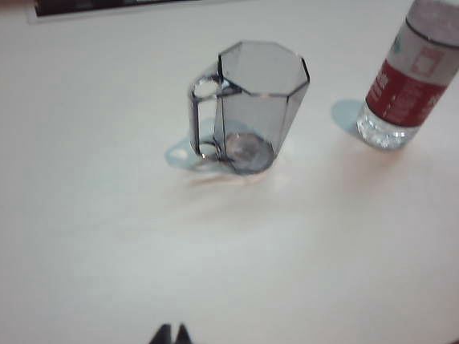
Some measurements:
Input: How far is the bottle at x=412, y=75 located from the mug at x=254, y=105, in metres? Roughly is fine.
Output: 0.16 m.
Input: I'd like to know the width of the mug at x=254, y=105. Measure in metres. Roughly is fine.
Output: 0.10 m.
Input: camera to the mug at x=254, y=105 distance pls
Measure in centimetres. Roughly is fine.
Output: 30 cm.
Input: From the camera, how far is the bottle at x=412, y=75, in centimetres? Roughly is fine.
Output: 35 cm.
